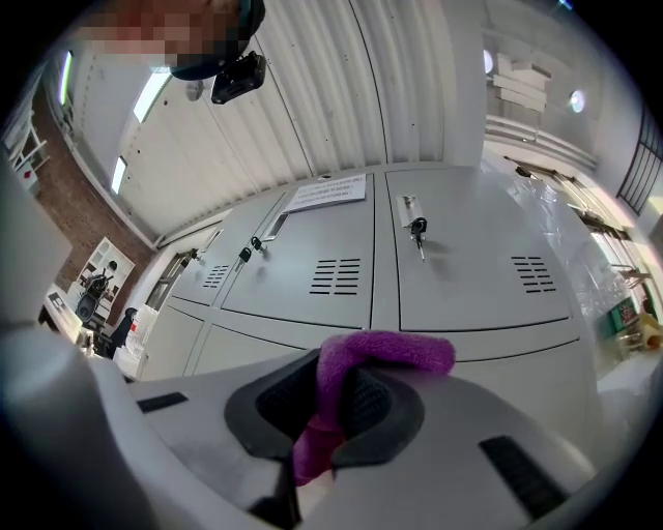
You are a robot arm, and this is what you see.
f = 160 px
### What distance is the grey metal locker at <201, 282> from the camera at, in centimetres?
Approximately 32.3 cm.

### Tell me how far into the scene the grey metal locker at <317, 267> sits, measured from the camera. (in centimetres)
Estimated at 23.8 cm.

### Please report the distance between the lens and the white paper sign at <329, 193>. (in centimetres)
About 38.2 cm.

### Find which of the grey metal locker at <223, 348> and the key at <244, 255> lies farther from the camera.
My answer is the key.

